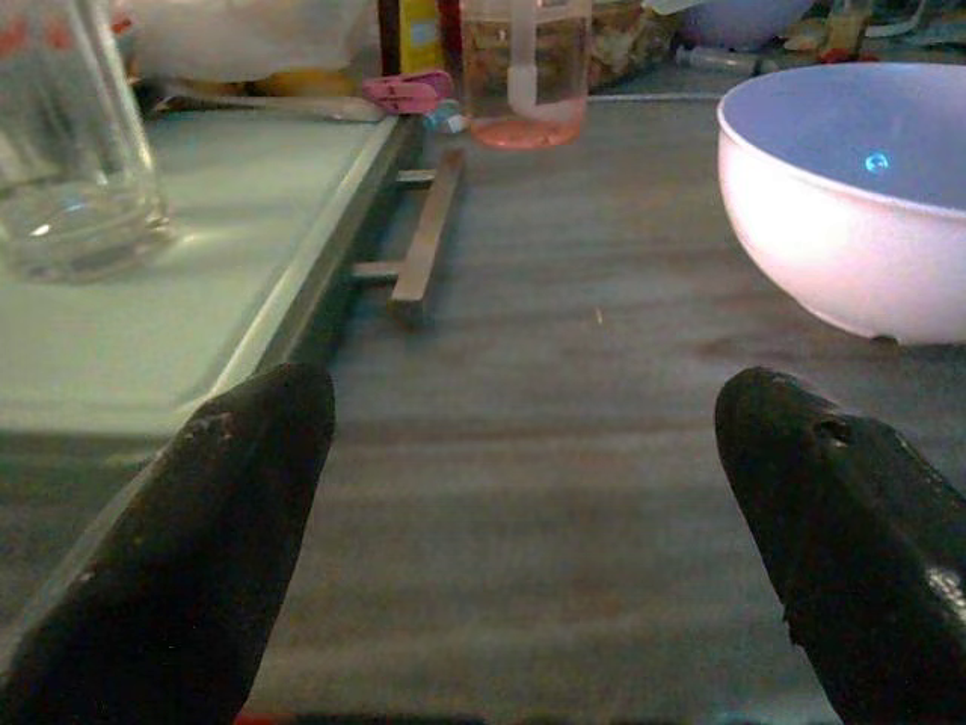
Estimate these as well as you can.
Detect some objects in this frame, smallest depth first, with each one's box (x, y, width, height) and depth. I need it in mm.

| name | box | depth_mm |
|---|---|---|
| white bowl | [718, 63, 248, 280] | 178 |
| clear drinking glass | [0, 0, 171, 282] | 203 |
| light green tray | [0, 112, 397, 326] | 264 |
| clear drinking glass | [460, 0, 132, 148] | 327 |
| pink plastic clip | [362, 71, 91, 44] | 336 |
| white plastic bag | [125, 0, 249, 82] | 344 |

